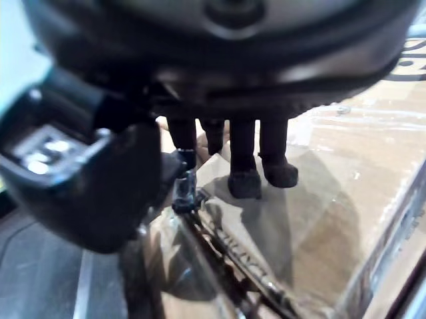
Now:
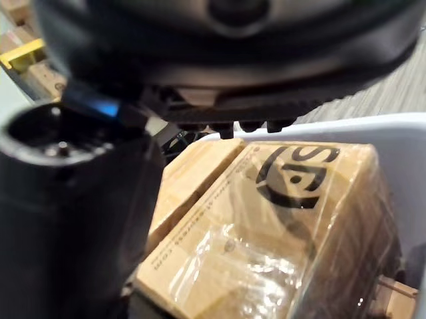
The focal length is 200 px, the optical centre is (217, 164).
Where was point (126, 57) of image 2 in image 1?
moved
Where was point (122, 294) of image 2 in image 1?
on the gripper
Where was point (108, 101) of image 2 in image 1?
moved
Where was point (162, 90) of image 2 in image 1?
on the gripper
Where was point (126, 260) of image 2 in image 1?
on the gripper
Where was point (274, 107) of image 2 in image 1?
on the gripper
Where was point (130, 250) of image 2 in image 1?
on the gripper
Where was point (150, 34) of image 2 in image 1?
on the gripper
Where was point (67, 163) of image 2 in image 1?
moved
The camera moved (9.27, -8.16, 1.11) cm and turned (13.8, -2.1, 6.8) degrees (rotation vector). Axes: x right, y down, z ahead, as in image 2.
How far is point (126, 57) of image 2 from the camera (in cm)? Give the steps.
Same point in image 1: it moved, so can't triangulate
Depth by eye ≈ 4.6 cm
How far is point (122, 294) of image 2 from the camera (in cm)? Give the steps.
Same point in image 1: it moves with the camera, so can't triangulate
Depth by eye ≈ 6.5 cm
